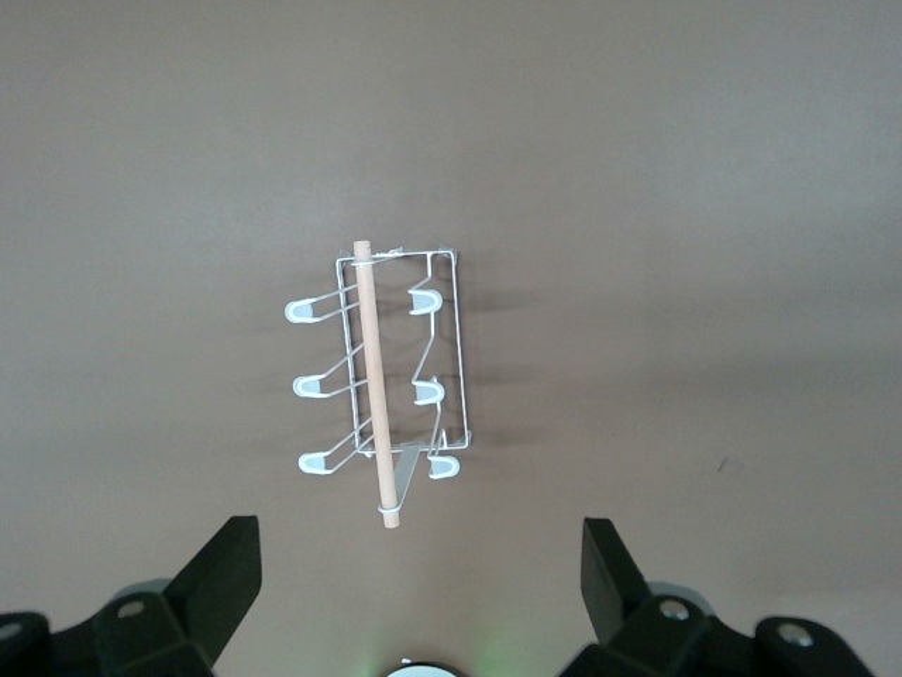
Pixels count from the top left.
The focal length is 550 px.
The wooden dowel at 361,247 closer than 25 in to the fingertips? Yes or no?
yes
